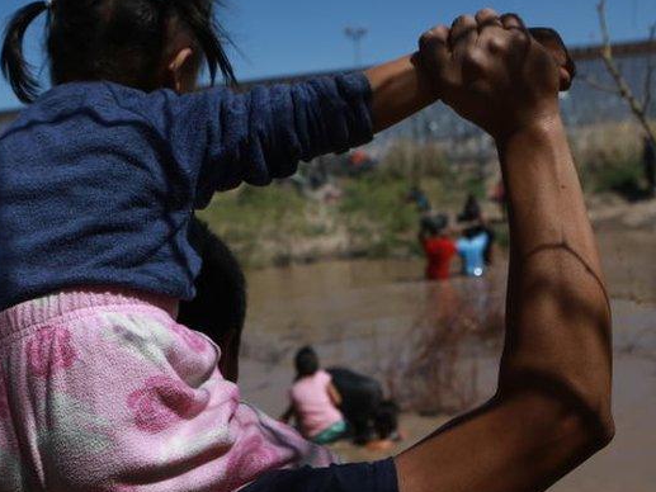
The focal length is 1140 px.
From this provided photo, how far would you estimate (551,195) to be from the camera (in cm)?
106

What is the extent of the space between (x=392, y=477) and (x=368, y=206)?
68.7ft

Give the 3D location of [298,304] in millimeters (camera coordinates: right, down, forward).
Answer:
(-408, 820, 15857)

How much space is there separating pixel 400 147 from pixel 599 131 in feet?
16.0

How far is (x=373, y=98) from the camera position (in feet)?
3.82

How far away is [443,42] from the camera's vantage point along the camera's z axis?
1127 millimetres

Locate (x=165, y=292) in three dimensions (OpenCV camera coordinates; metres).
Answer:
(-0.17, 0.05, 1.16)

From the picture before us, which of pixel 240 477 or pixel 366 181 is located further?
pixel 366 181

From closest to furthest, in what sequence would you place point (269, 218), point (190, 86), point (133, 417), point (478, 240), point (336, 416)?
point (133, 417), point (190, 86), point (336, 416), point (478, 240), point (269, 218)

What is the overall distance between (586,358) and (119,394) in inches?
16.5

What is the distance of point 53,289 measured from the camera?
1107 millimetres

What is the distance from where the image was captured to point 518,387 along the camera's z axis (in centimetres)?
101

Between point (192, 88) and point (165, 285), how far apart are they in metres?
0.31

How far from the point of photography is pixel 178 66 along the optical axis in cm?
135

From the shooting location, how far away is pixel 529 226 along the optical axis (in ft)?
3.44

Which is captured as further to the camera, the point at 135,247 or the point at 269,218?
the point at 269,218

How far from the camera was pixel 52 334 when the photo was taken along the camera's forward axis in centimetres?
108

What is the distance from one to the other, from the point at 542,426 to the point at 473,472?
0.23ft

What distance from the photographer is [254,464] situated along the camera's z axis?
116 cm

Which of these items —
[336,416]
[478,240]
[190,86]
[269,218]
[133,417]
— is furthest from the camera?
[269,218]

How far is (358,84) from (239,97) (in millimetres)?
124

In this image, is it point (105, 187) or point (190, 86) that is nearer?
point (105, 187)

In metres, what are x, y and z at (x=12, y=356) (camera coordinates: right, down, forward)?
(-0.31, 0.11, 1.09)
